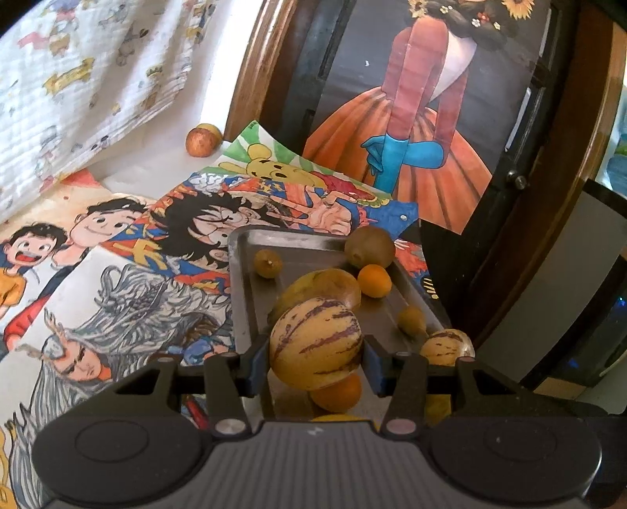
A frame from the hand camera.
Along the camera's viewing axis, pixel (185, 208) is 34 cm out.
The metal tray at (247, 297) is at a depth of 23 cm.
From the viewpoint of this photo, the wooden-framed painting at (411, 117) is 72 cm away.
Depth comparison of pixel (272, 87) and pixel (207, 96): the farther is pixel (272, 87).
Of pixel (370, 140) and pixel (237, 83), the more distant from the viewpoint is pixel (370, 140).
